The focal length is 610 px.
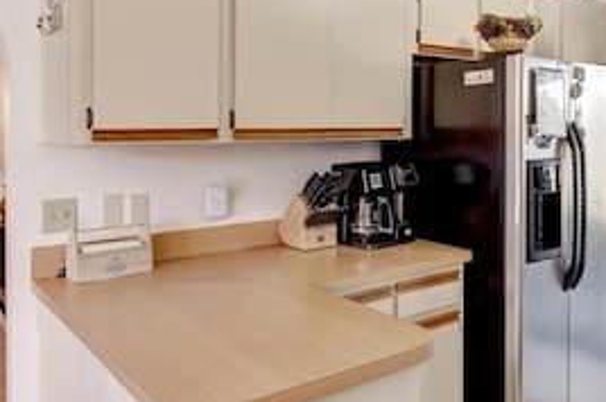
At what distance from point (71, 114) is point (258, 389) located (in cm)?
108

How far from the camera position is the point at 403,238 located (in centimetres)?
271

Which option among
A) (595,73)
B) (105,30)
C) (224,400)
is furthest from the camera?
(595,73)

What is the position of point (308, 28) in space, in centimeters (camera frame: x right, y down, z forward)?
(3, -68, 228)

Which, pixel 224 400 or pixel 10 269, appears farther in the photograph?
pixel 10 269

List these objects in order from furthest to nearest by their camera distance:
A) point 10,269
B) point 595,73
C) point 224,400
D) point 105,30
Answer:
point 595,73 > point 10,269 > point 105,30 > point 224,400

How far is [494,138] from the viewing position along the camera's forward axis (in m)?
2.41

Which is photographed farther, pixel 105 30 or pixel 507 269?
pixel 507 269

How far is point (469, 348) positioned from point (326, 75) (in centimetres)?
129

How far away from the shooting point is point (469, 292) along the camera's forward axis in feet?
8.61

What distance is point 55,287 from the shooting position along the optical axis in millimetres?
2074

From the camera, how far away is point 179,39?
200 cm

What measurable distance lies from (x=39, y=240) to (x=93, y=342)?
753mm

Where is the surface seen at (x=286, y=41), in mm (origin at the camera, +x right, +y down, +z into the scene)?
(-61, -612, 2238)

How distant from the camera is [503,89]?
2.35 metres

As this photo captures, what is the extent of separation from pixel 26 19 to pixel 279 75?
0.90 metres

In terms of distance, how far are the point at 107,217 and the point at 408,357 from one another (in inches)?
51.5

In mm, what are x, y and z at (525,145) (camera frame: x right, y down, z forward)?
(880, -229, 2355)

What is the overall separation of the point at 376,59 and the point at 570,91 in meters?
0.84

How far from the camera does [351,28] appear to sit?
7.93 ft

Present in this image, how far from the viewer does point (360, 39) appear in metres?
2.45

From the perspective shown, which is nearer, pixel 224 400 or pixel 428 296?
pixel 224 400

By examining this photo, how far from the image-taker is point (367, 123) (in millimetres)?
2516
